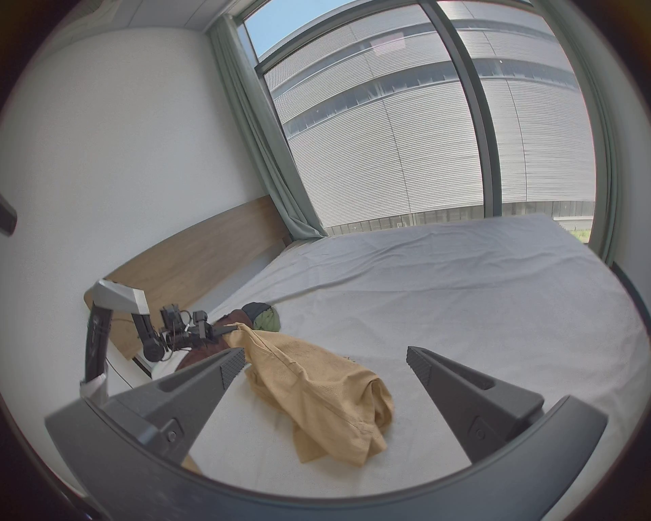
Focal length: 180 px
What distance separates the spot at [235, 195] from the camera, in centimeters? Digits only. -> 120.9
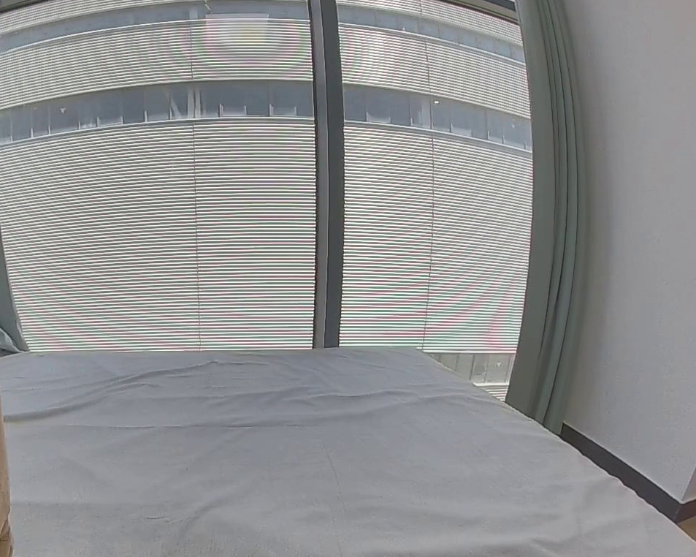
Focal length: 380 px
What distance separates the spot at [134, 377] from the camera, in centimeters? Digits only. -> 95.9
